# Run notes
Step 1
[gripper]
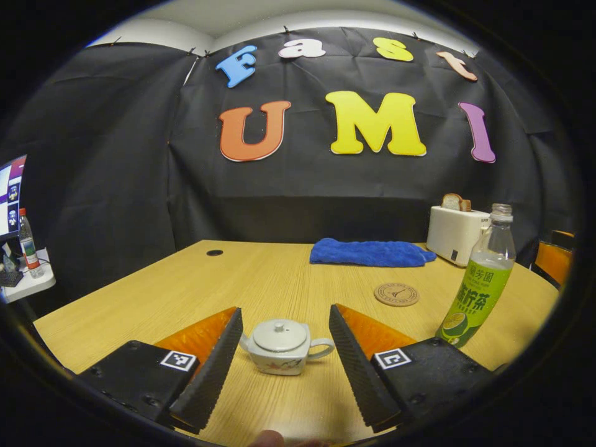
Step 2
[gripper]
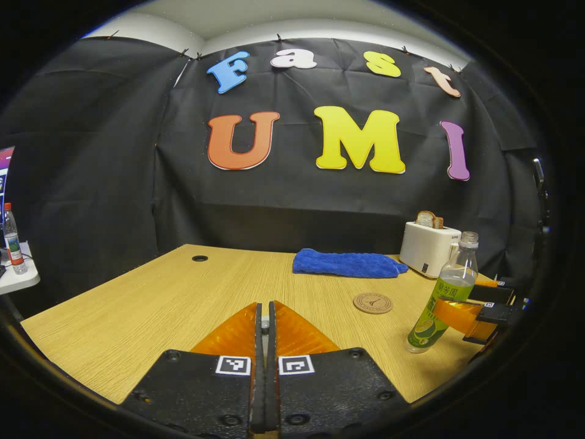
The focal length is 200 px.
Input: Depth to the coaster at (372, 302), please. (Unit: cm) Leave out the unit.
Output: 35.7
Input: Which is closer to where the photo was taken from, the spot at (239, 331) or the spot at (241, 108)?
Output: spot at (239, 331)
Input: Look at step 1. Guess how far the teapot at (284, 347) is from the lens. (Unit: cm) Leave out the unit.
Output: 14.0
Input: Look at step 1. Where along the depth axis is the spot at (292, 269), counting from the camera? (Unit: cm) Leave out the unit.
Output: 49.3
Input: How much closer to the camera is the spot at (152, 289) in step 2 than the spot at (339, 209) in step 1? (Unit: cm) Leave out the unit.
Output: 33.6
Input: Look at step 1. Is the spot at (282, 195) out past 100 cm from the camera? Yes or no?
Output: no
